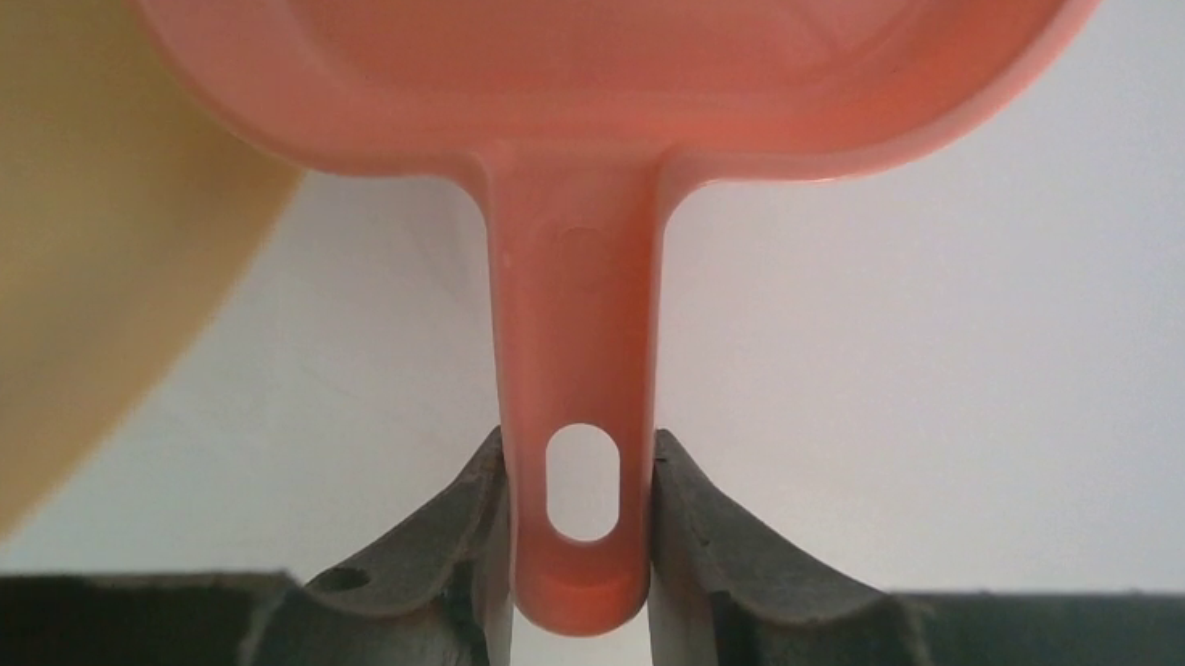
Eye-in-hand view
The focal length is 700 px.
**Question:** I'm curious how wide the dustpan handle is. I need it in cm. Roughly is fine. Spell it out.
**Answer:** two centimetres

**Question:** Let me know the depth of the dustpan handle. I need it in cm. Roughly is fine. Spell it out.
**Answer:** nine centimetres

